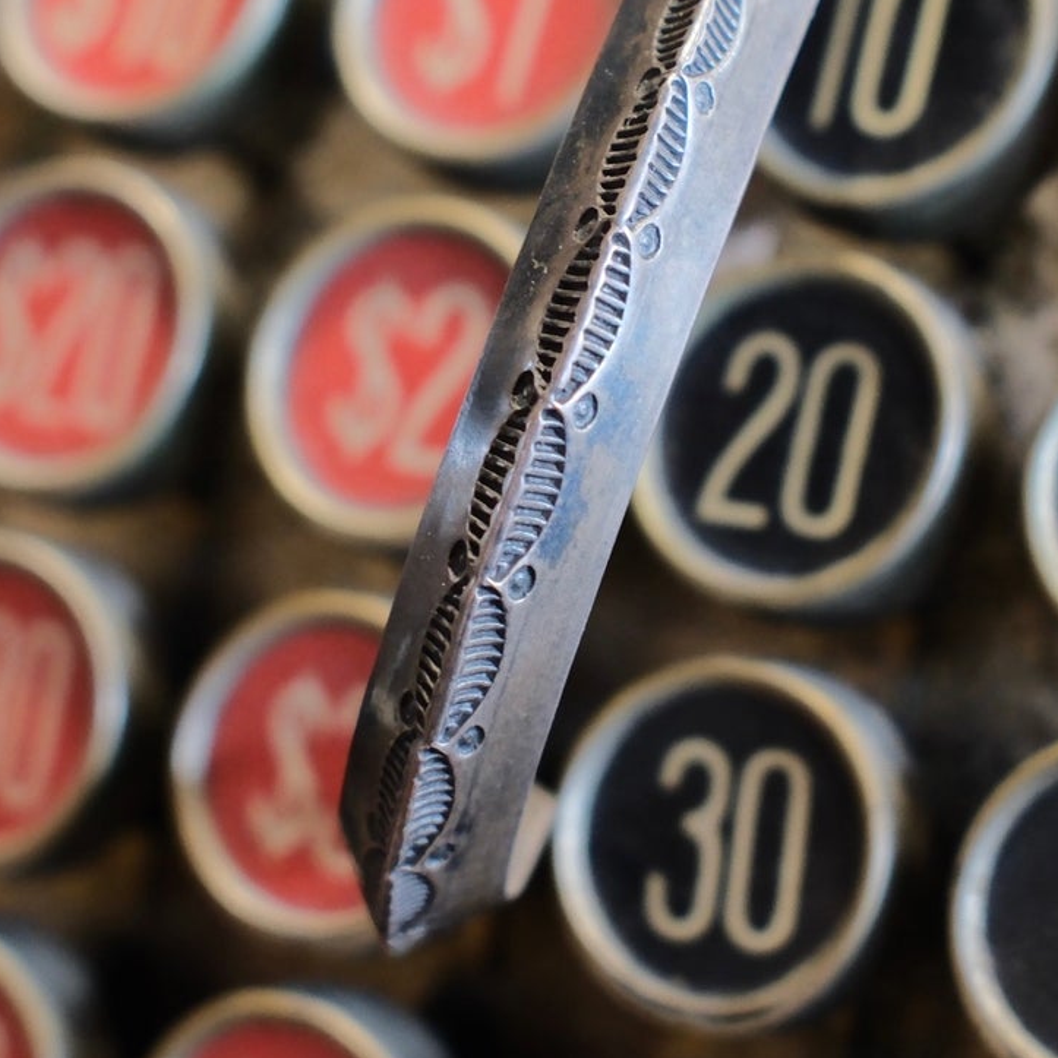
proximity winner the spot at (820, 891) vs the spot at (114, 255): The spot at (820, 891)
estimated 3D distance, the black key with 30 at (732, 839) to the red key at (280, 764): 3.2 centimeters
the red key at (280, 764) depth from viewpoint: 21.9 centimeters
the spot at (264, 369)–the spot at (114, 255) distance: 1.6 centimeters
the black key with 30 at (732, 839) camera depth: 20.4 centimeters
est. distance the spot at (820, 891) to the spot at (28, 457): 6.2 centimeters
